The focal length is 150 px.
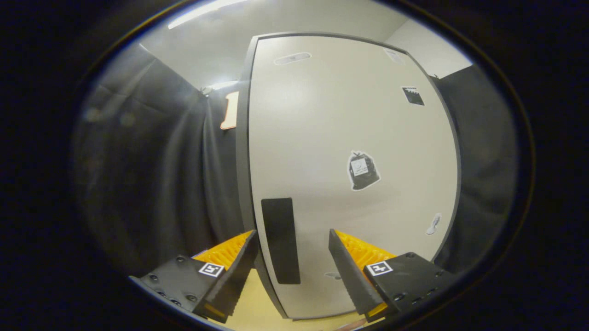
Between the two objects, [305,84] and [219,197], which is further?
[219,197]

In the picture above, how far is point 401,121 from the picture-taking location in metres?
0.17

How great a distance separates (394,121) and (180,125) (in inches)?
35.06

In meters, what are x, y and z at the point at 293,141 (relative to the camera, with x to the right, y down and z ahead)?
(-0.006, -0.042, 0.181)

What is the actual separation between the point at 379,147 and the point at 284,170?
12.4 centimetres

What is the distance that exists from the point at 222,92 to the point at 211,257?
1100 millimetres

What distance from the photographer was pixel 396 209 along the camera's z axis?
0.17 meters

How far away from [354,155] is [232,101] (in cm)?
89.3

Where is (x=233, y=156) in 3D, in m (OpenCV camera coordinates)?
(-0.339, -0.089, 0.728)

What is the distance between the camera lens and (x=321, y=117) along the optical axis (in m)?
0.18

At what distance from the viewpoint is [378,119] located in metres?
0.17

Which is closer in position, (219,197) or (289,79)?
(289,79)

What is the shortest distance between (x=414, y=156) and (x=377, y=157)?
0.06 m

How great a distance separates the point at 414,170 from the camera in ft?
0.53

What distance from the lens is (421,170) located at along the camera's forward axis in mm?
161

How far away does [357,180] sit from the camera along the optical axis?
0.17 m

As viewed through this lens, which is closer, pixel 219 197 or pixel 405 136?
pixel 405 136

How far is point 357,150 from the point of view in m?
0.17

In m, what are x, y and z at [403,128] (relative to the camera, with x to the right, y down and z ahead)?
(0.147, -0.069, 0.166)

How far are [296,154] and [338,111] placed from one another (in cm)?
8.7

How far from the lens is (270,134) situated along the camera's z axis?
0.18m
